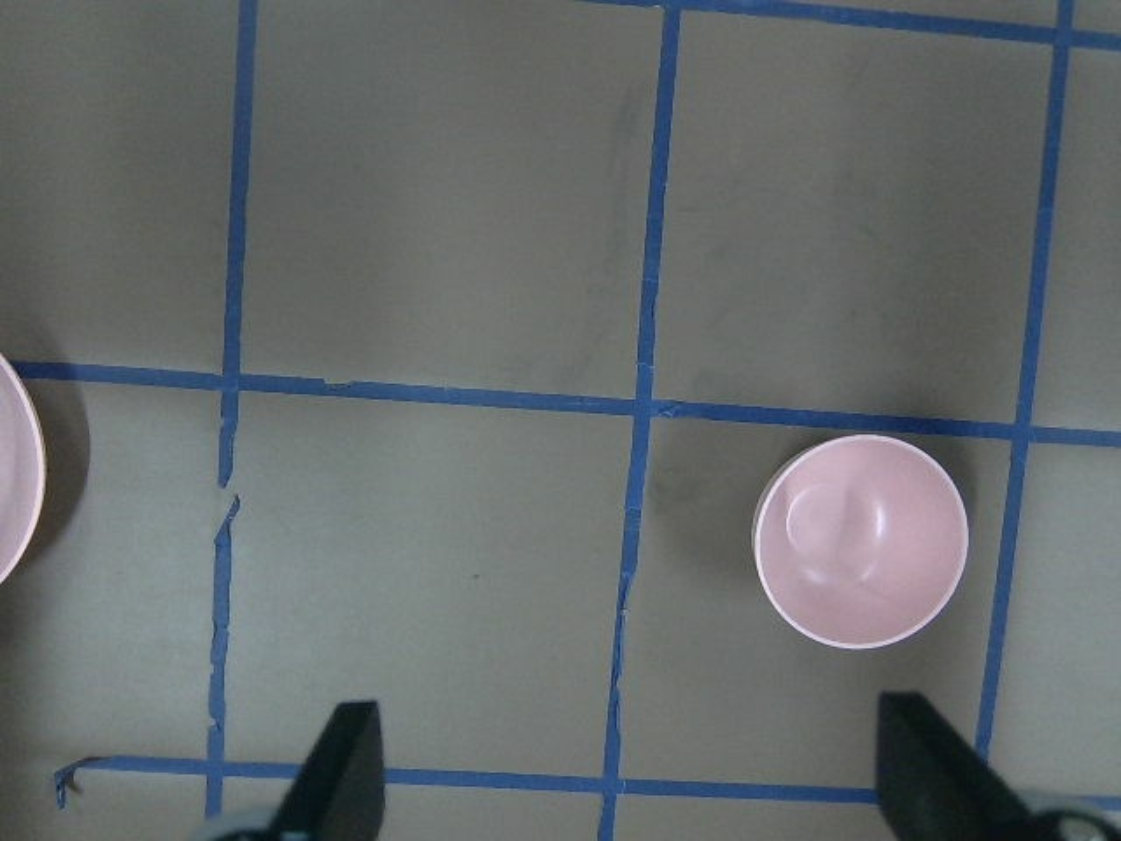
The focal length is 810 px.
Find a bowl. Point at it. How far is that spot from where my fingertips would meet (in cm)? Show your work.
Where the fingertips would meet: pixel (624, 716), depth ≈ 16.0 cm
Bowl: pixel (862, 526), depth ≈ 49.6 cm
Ahead = object depth - fingertip depth = 49.6 - 16.0 = 33.6 cm
Right of the fingertips ≈ 17.0 cm
Down from the fingertips ≈ 0.5 cm
Distance = √(ahead² + right² + down²) = √(33.6² + 17.0² + 0.5²) = 37.7 cm
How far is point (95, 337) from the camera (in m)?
0.466
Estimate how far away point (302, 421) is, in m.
0.477
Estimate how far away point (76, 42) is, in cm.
45.1
